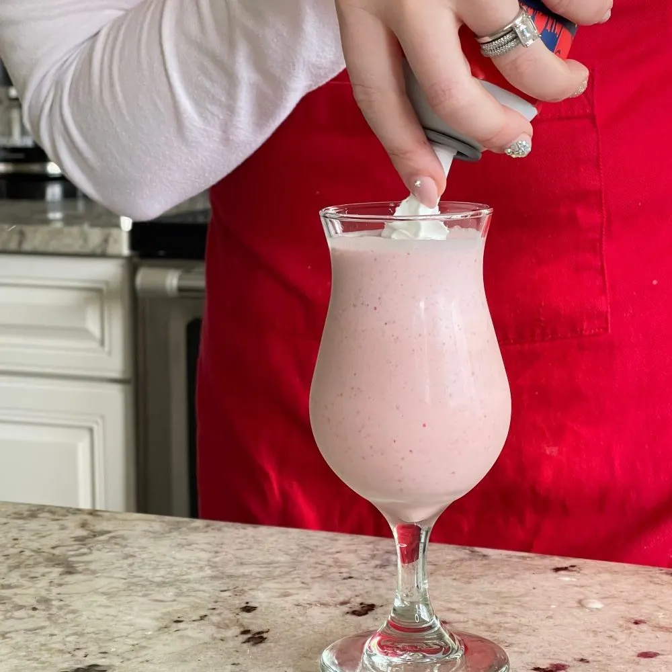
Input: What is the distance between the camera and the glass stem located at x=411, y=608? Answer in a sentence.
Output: The distance from the camera to the glass stem located at x=411, y=608 comes out to 65.8 cm.
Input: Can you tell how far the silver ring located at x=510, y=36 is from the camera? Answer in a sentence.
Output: Seen from the camera, the silver ring located at x=510, y=36 lies at a depth of 63.9 cm.
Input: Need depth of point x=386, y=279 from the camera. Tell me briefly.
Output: Along the camera's viewing axis, point x=386, y=279 is 67.2 cm out.
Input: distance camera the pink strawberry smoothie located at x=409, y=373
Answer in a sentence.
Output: The camera is separated from the pink strawberry smoothie located at x=409, y=373 by 66.0 cm.
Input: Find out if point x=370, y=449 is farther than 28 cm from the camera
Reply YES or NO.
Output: YES.
